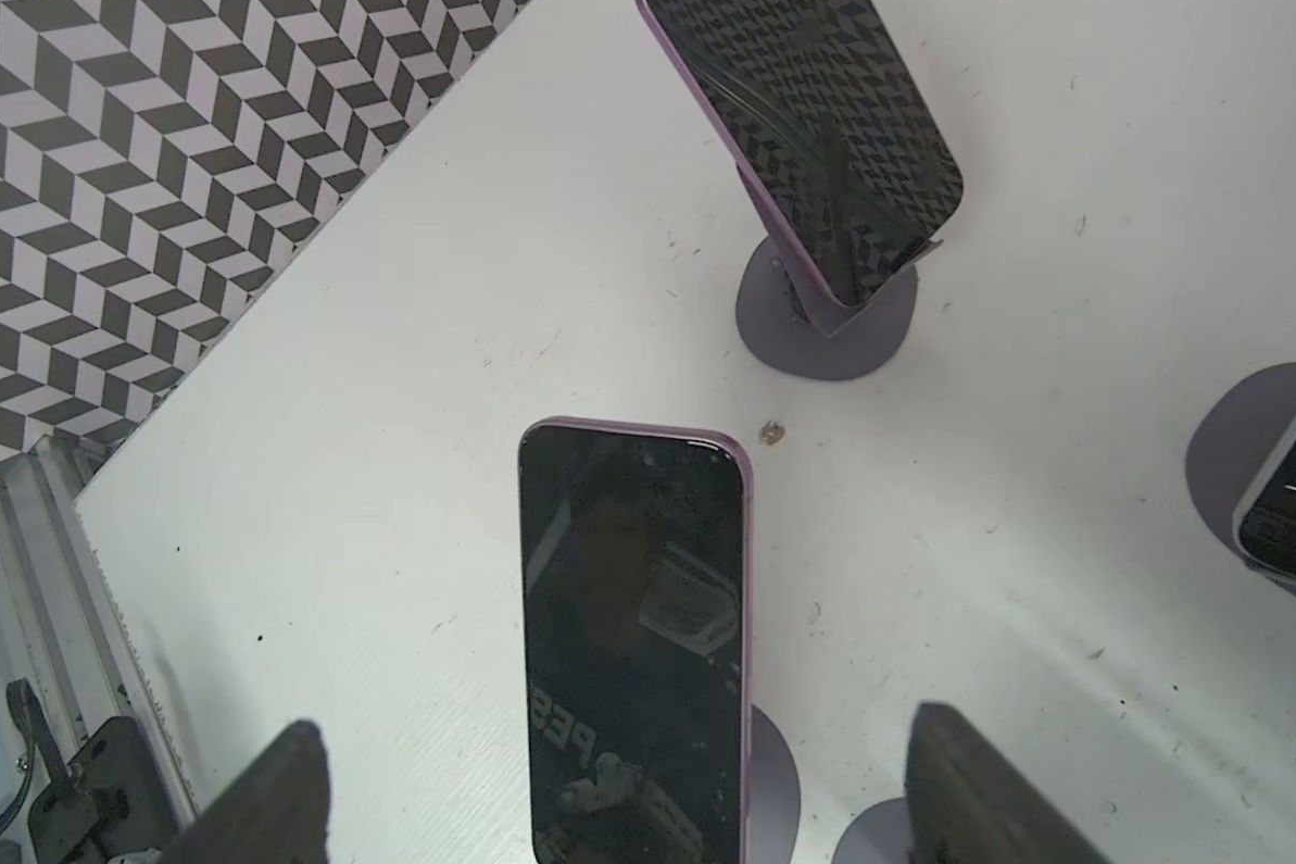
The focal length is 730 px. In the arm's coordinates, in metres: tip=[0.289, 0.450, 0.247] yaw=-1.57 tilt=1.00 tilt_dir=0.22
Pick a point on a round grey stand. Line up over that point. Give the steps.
Round grey stand: at (782, 340)
Where the gripper would land: (723, 769)
Gap right in the image ≈ 0.034 m
Gap up in the image ≈ 0.169 m
Image right, in the arm's axes = (cos(yaw), sin(yaw)) = (cos(-1.57), sin(-1.57)) = (0.001, -1.000)
Image up, in the arm's axes = (-sin(yaw), cos(yaw)) = (1.000, 0.001)
Move = gap right × image right + gap up × image up = 0.034 × (0.001, -1.000) + 0.169 × (1.000, 0.001) = (0.169, -0.034) m
New position = tip + move = (0.289, 0.450) + (0.169, -0.034) = (0.458, 0.416) m
Distance to move = √(0.169² + (-0.034)²) = 0.172 m
Already lined up (within 0.02 m)? 0.172 ≥ 0.02, so no
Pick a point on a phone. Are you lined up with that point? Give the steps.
Phone: at (630, 495)
Where the gripper would land: (723, 769)
Gap right in the image ≈ -0.014 m
Gap up in the image ≈ 0.065 m
Image right, in the arm's axes = (cos(yaw), sin(yaw)) = (cos(-1.57), sin(-1.57)) = (0.001, -1.000)
Image up, in the arm's axes = (-sin(yaw), cos(yaw)) = (1.000, 0.001)
Move = gap right × image right + gap up × image up = -0.014 × (0.001, -1.000) + 0.065 × (1.000, 0.001) = (0.065, 0.014) m
New position = tip + move = (0.289, 0.450) + (0.065, 0.014) = (0.354, 0.464) m
Distance to move = √(0.065² + 0.014²) = 0.066 m
Lined up (within 0.02 m)? 0.066 ≥ 0.02, so no
